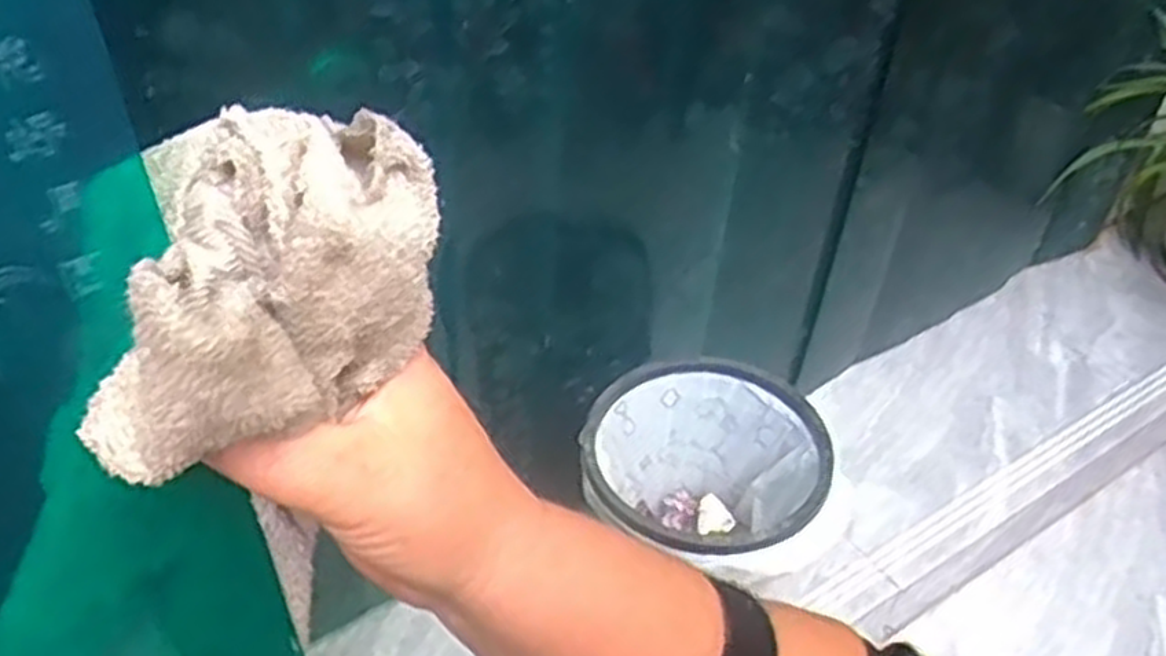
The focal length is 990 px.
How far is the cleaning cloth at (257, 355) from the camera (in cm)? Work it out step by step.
Edges: (414, 138), (299, 638)
Real size ≈ 13.4 cm
Apparent size = √((414 − 299)² + (638 − 138)²) = 513 px
Depth = focal length × real size / apparent size = 990 × 13.4 / 513 = 25.9 cm
